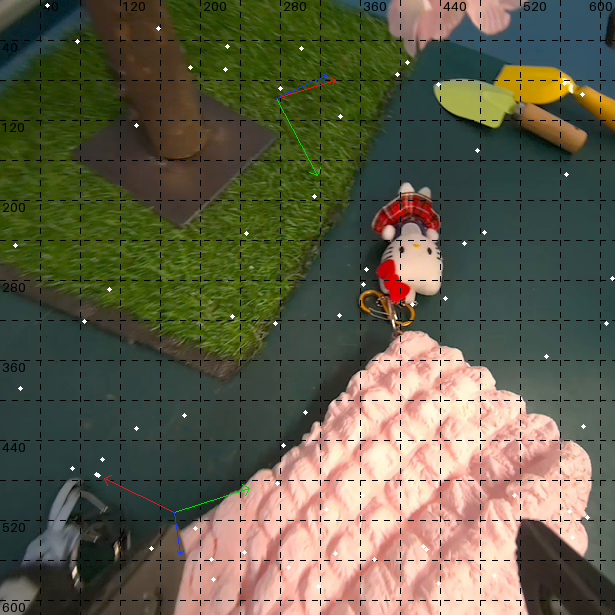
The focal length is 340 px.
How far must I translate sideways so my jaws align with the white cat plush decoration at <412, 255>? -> Right 2.1 inches
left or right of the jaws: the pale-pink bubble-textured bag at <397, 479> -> Right
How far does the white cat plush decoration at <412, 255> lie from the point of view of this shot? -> Approx. 11.7 inches
